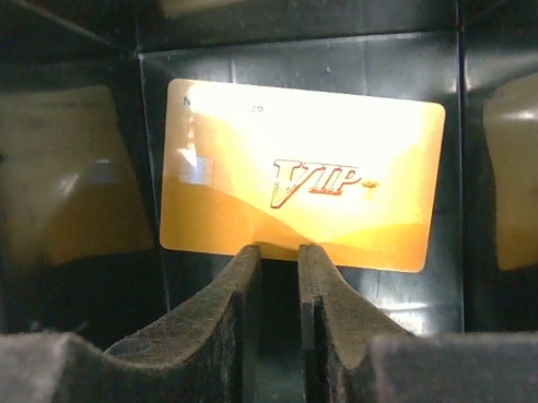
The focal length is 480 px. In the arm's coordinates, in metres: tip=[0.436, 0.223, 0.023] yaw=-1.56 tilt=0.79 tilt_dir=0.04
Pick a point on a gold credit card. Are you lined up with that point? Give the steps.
Gold credit card: pixel (301, 167)
Going straight down, the gripper lands at: (281, 252)
Error right in the picture ≈ 0.006 m
Error up in the picture ≈ 0.027 m
Picture right, in the arm's axes = (cos(yaw), sin(yaw)) = (cos(-1.56), sin(-1.56)) = (0.011, -1.000)
Picture up, in the arm's axes = (-sin(yaw), cos(yaw)) = (1.000, 0.011)
Move = error right × picture right + error up × picture up = 0.006 × (0.011, -1.000) + 0.027 × (1.000, 0.011) = (0.027, -0.006) m
Goal = tip + move = (0.436, 0.223) + (0.027, -0.006) = (0.463, 0.217) m
Distance to move = √(0.027² + (-0.006)²) = 0.028 m
Lined up (within 0.02 m)? 0.028 ≥ 0.02, so no
